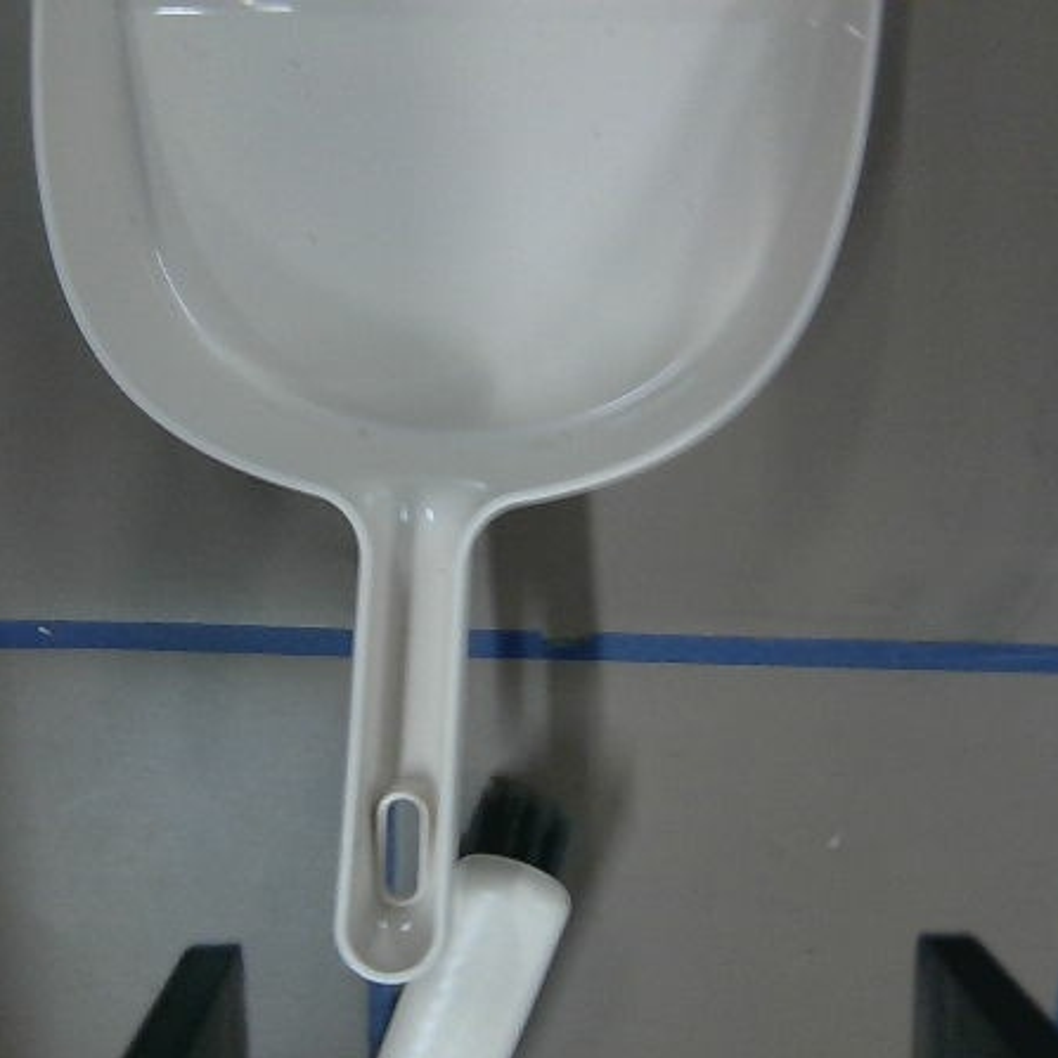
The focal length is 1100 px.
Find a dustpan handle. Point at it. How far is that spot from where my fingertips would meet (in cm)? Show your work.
Where the fingertips would meet: at (576, 967), depth ≈ 16.0 cm
Dustpan handle: at (398, 857), depth ≈ 31.5 cm
Forward = object depth - fingertip depth = 31.5 - 16.0 = 15.5 cm
Right of the fingertips ≈ -3.9 cm
Down from the fingertips ≈ 2.4 cm
Distance = √(forward² + right² + down²) = √(15.5² + (-3.9)² + 2.4²) = 16.2 cm
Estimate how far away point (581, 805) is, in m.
0.380
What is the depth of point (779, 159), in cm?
32.5
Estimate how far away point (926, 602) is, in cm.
35.6
